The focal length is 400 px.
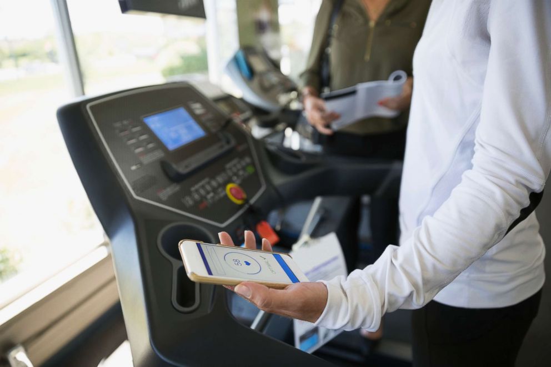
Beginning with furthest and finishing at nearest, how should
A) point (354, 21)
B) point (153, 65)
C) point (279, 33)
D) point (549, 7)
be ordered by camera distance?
point (279, 33) → point (153, 65) → point (354, 21) → point (549, 7)

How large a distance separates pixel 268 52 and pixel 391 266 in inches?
107

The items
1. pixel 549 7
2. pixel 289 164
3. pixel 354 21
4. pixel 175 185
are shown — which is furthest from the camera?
pixel 354 21

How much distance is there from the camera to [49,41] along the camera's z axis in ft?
4.79

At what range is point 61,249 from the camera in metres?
1.46

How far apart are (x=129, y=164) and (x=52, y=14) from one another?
0.88m

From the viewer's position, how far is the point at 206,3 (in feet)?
8.91

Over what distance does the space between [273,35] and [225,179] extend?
2.88 meters

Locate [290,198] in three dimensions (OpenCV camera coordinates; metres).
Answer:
(0.04, 0.04, 1.15)

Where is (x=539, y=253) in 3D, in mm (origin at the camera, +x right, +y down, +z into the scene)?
(504, 134, 760)

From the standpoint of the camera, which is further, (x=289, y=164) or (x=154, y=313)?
(x=289, y=164)

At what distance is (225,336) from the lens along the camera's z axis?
650 mm

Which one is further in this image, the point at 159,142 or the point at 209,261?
the point at 159,142

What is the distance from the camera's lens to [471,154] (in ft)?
2.11

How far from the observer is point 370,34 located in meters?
1.40

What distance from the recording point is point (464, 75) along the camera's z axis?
61 cm

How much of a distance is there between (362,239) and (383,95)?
1264 mm

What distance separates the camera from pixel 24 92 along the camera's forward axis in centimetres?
146

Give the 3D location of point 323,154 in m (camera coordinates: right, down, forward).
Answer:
(0.17, -0.10, 1.38)

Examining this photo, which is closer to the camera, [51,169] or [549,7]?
[549,7]

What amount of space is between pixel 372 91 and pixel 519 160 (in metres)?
0.75

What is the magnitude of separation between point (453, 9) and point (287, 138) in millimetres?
2232

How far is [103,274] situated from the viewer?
51.6 inches
